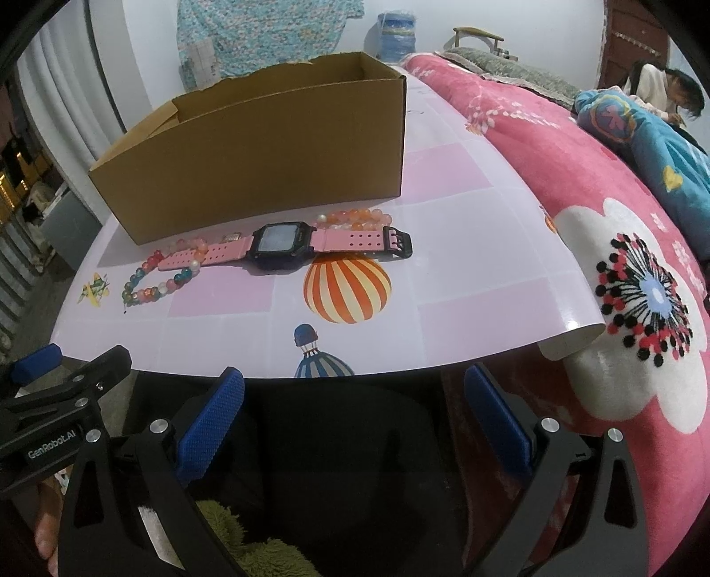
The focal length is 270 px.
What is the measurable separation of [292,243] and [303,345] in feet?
0.249

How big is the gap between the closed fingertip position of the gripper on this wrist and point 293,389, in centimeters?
4.9

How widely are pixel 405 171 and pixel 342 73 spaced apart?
195 millimetres

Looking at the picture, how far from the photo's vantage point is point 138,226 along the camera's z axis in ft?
0.720

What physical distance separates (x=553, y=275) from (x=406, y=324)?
11.3cm

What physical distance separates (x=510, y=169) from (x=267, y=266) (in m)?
0.259

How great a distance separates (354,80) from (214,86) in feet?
0.669

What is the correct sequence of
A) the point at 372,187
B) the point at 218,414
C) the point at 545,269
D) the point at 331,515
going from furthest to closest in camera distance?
the point at 372,187 > the point at 545,269 > the point at 331,515 > the point at 218,414

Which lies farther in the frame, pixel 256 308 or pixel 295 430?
pixel 256 308

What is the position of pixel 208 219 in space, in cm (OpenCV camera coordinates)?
(-13.9, -7.2, 23.3)

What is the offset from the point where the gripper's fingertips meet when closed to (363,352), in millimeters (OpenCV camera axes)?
(6, -1, 33)

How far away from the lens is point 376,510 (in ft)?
0.384

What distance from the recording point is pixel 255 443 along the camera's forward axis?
13.9 centimetres

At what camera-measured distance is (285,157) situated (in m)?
0.192

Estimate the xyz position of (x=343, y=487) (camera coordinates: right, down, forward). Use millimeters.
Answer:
(-5, 109, 125)

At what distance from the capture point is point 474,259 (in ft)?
0.593

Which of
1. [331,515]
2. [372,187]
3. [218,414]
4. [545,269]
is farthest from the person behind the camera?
[372,187]

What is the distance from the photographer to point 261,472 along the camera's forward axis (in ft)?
0.429

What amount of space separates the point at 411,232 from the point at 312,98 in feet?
0.418

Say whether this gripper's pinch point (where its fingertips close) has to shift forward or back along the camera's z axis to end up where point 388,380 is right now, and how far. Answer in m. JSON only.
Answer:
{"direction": "forward", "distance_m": 0.024}

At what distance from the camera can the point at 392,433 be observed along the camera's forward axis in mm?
140

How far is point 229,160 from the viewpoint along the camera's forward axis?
7.24 inches

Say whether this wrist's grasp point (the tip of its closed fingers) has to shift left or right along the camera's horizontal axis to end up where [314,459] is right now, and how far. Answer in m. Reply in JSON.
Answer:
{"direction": "left", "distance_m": 0.022}

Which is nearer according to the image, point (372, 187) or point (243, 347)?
point (243, 347)

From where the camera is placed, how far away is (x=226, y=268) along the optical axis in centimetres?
20.9

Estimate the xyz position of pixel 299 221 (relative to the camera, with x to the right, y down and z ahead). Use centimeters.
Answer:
(-4.6, -6.3, 23.1)
